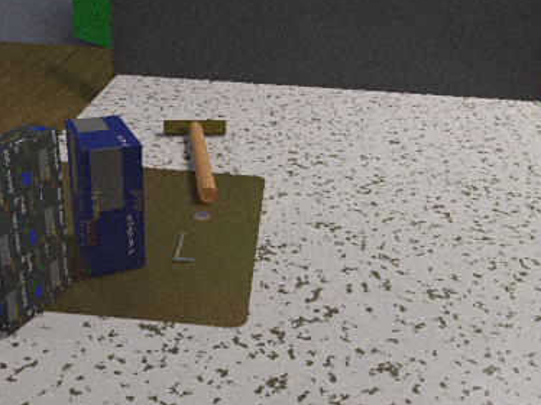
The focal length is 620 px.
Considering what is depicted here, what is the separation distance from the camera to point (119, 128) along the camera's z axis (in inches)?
26.68

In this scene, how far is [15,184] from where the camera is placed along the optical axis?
1.779 ft

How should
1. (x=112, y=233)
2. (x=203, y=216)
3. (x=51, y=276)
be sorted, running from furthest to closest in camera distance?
(x=203, y=216) > (x=112, y=233) > (x=51, y=276)

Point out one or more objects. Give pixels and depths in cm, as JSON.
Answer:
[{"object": "hammer", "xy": [198, 149], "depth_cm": 96.7}, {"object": "box", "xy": [16, 223], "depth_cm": 55.6}]

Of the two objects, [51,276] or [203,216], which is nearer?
[51,276]

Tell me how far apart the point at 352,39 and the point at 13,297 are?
1.004 metres

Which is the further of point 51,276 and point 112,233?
point 112,233

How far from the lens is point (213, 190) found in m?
0.850

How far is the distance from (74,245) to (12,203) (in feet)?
0.656

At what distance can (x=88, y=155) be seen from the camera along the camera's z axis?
61.8 cm

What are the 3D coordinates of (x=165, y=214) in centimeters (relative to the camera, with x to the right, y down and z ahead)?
(-14.1, 1.6, 82.1)

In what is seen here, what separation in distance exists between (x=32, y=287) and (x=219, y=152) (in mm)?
485

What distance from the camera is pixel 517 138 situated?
1188mm

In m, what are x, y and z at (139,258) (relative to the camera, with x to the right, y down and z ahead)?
(-0.149, 0.063, 0.698)

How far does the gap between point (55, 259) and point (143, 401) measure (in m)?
0.184

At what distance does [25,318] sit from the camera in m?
0.599

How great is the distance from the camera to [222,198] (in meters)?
0.874

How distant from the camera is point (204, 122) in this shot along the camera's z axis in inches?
42.67
